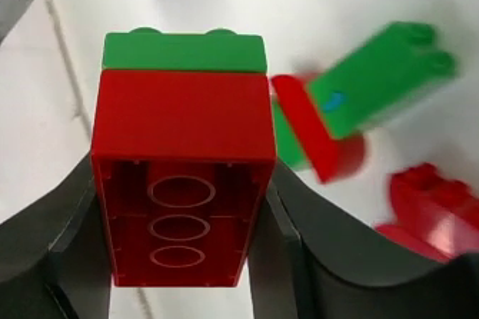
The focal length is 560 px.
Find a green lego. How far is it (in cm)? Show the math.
Position in the image: (401, 63)
Opposite edges: (321, 110), (437, 42)
Size in pixels = sqrt((437 - 321)**2 + (110 - 42)**2) = 134 px
True size ~ 6.3 cm
Depth = focal length * true size / size in pixels = 560 * 6.3 / 134 = 26.3 cm
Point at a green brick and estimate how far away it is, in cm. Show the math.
Position in the image: (140, 49)
Opposite edges: (105, 47), (263, 52)
Size in pixels = sqrt((263 - 105)**2 + (52 - 47)**2) = 158 px
True size ~ 3.1 cm
Depth = focal length * true size / size in pixels = 560 * 3.1 / 158 = 11.0 cm
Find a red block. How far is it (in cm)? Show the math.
Position in the image: (185, 140)
Opposite edges: (95, 177), (269, 177)
Size in pixels = 269 - 95 = 174 px
True size ~ 3.1 cm
Depth = focal length * true size / size in pixels = 560 * 3.1 / 174 = 10.0 cm
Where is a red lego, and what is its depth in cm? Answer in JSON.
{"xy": [452, 223], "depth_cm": 23.5}
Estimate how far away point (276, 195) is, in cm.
10.5
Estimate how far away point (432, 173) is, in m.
0.262
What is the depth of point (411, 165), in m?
0.281
